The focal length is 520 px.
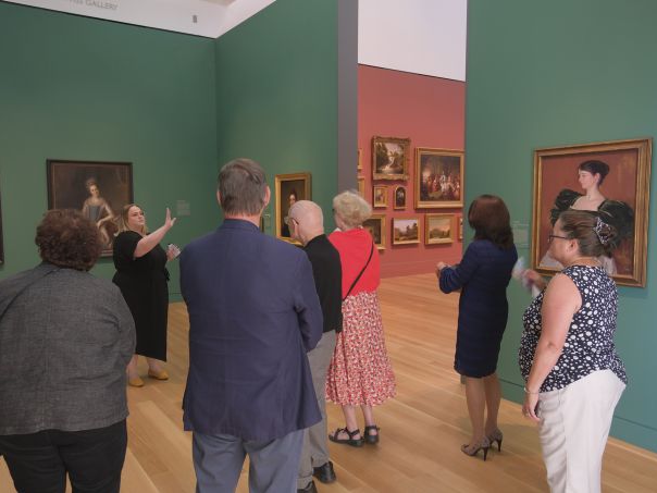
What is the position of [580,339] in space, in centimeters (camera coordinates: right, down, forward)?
(132, 49, 277)

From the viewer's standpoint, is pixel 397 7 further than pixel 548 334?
Yes

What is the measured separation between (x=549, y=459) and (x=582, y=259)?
44.4 inches

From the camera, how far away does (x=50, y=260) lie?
2.33m

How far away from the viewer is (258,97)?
31.3ft

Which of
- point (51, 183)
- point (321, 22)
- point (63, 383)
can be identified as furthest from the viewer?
point (51, 183)

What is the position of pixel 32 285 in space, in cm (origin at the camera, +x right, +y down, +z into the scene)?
(-127, 17, 221)

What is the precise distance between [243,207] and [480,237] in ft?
7.88

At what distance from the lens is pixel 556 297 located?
8.88ft

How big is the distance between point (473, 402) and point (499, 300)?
33.9 inches

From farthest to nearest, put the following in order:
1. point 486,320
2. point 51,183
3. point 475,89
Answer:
1. point 51,183
2. point 475,89
3. point 486,320

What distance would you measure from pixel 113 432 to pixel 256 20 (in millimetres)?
8650

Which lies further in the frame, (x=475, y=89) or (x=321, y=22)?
(x=321, y=22)

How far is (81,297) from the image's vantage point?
2255 millimetres

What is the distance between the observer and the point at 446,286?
4120mm

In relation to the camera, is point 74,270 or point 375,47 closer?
point 74,270

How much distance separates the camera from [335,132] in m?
7.68

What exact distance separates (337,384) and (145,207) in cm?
738

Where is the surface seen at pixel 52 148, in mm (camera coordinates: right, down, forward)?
(-5015, -1780, 9386)

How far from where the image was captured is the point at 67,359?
2.21 meters

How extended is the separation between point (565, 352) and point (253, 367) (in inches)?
66.1

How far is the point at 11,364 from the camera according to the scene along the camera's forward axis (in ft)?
7.14

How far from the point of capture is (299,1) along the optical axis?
8.22m
